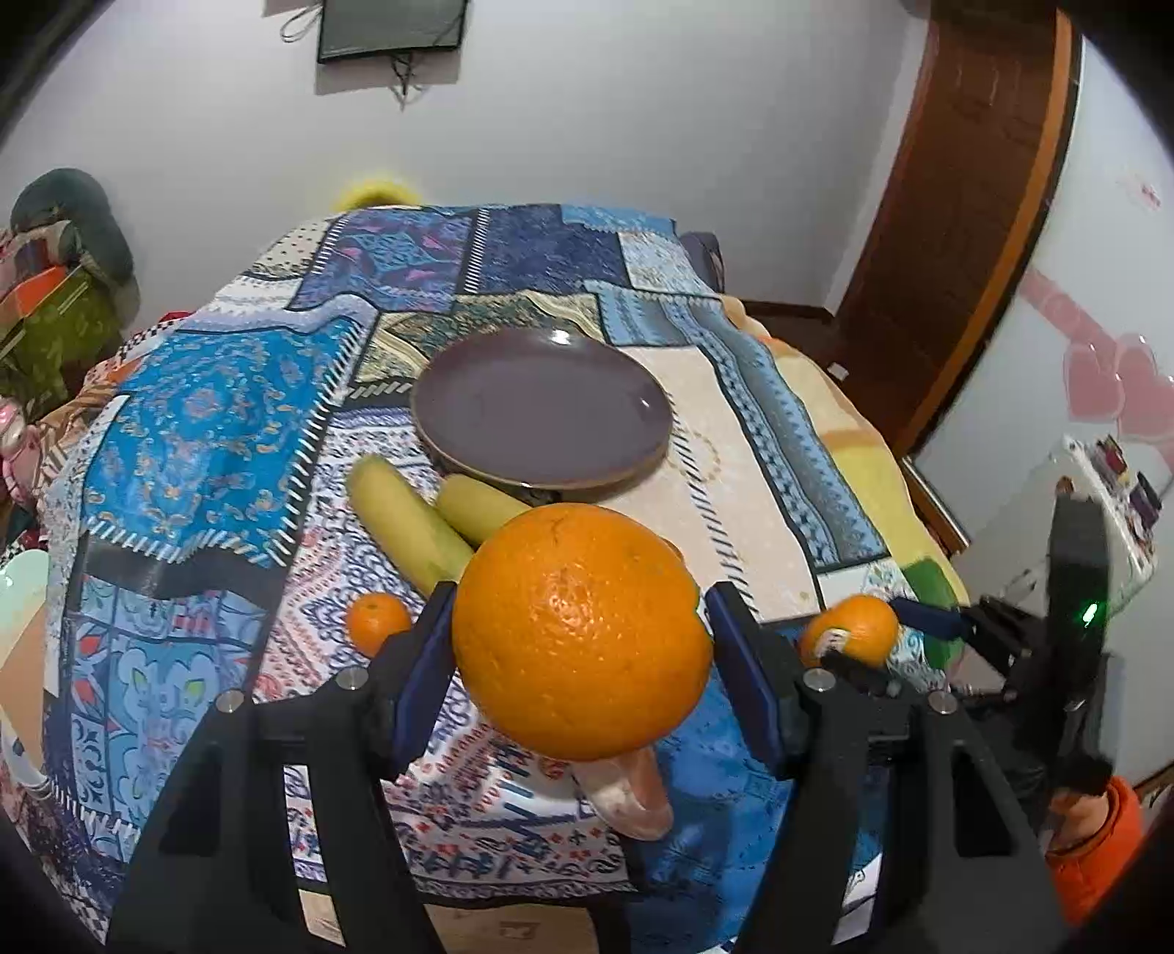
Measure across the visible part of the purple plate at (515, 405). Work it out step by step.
Physical size ≈ 19.4 cm
Edges: (412, 401), (671, 416)
Size in pixels = √((671 - 412)² + (416 - 401)²) = 259 px
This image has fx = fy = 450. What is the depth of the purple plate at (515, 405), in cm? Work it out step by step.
Depth = focal length · physical size / size in pixels = 450 · 19.4 / 259 = 33.7 cm
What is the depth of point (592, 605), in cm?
9.2
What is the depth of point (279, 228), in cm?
97.1
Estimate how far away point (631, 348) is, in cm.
44.3
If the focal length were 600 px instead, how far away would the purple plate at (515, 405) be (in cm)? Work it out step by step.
Depth = focal length · physical size / size in pixels = 600 · 19.4 / 259 = 44.9 cm
